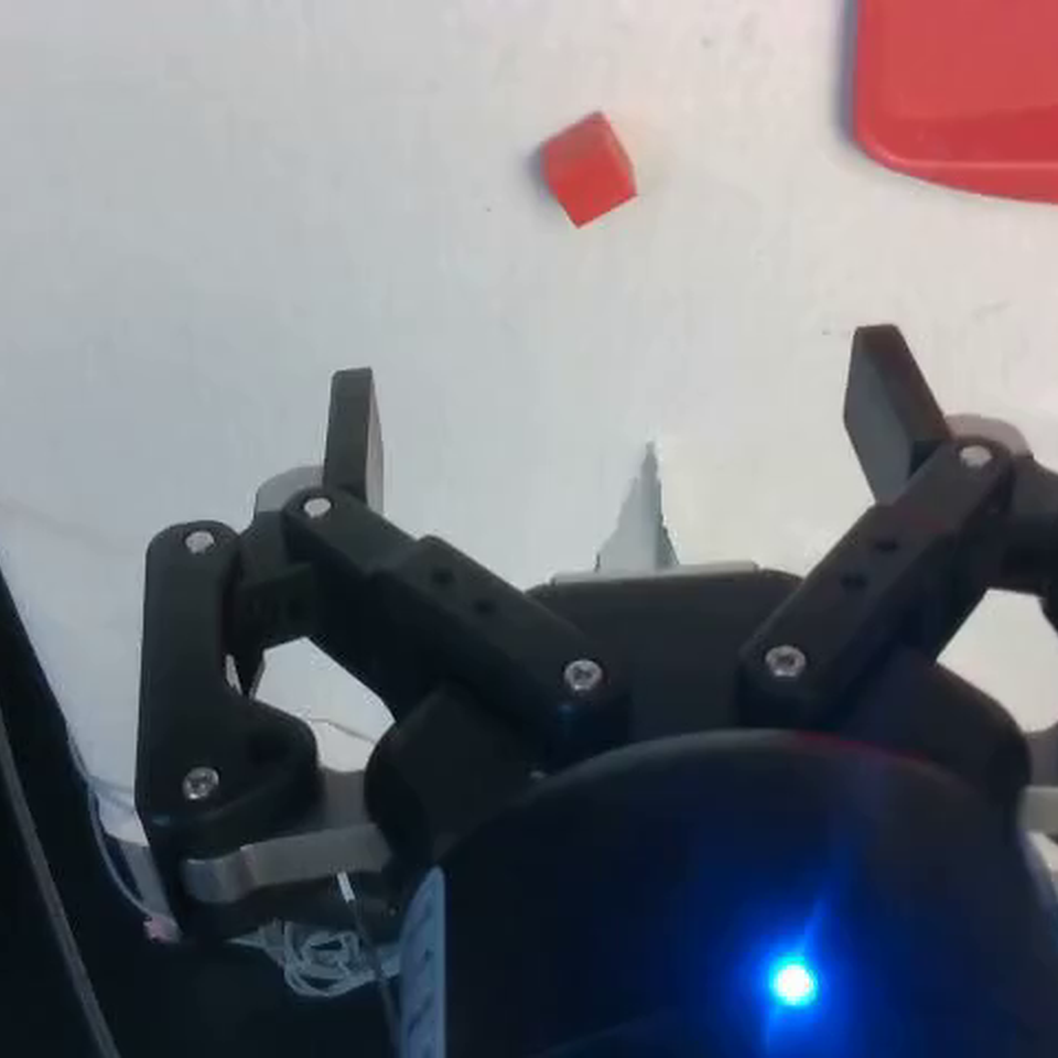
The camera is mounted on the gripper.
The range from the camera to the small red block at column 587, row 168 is 556 millimetres.
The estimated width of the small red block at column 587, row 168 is 36 millimetres.
